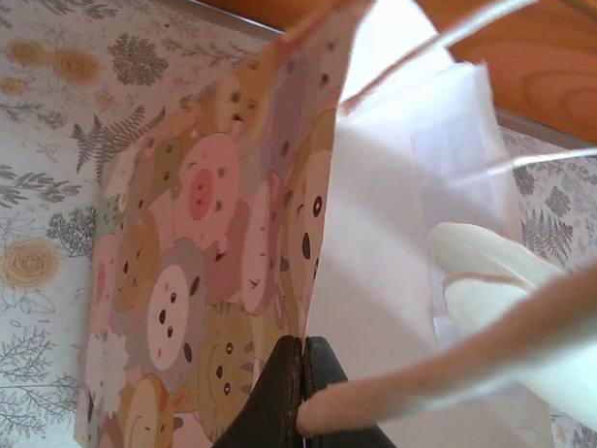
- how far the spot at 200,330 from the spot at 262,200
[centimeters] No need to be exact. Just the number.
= 4
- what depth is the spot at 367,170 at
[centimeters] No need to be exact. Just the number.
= 23
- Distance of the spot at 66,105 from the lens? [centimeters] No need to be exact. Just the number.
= 35
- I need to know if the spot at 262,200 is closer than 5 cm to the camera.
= No
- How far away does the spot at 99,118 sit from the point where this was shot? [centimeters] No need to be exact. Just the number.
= 36
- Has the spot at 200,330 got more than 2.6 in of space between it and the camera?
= Yes
